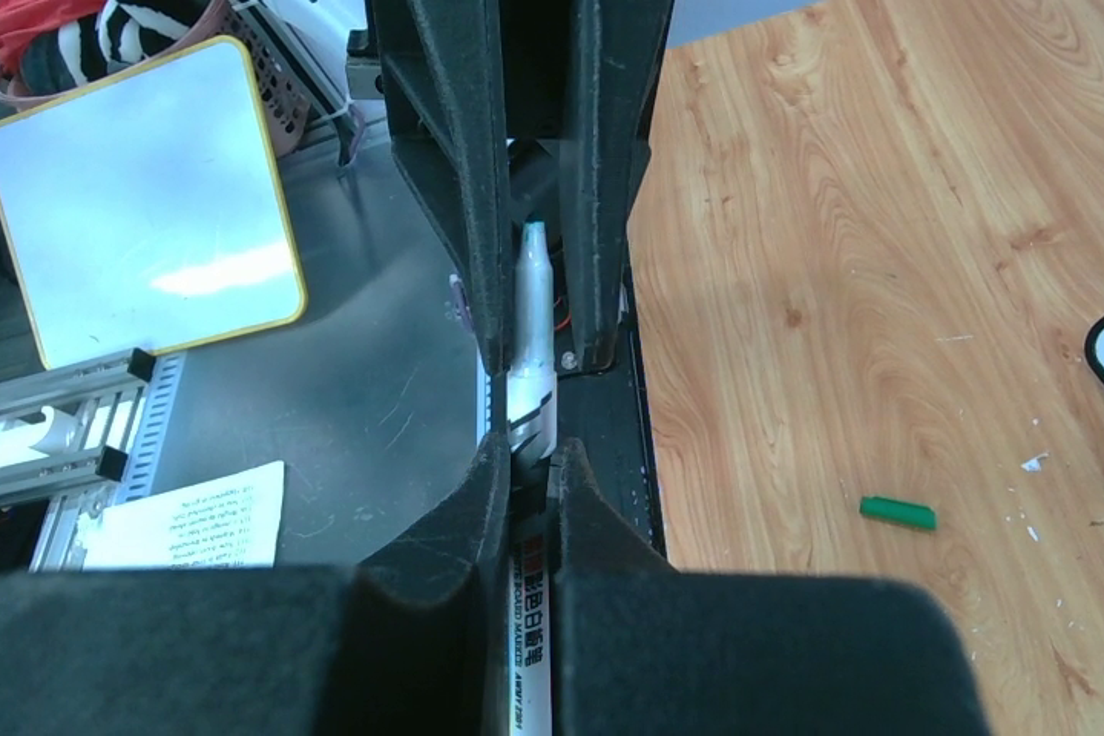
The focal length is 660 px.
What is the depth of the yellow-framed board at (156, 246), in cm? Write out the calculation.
True size: about 28.1 cm
Opposite edges: (108, 78), (186, 349)
Apparent size = sqrt((186 - 108)^2 + (349 - 78)^2) = 282 px
Distance = focal length * true size / apparent size = 660 * 28.1 / 282 = 65.8 cm
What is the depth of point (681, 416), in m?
0.48
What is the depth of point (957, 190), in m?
0.49
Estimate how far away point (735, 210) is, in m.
0.55
